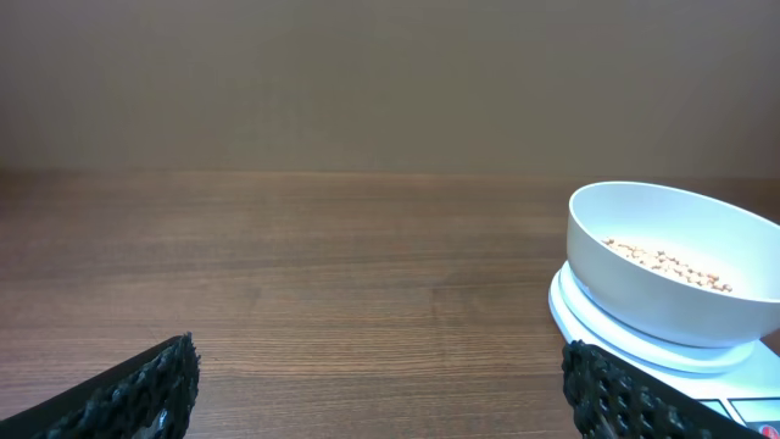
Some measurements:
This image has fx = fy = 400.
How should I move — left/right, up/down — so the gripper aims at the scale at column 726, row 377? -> 9.4 inches to the right; 5.9 inches down.
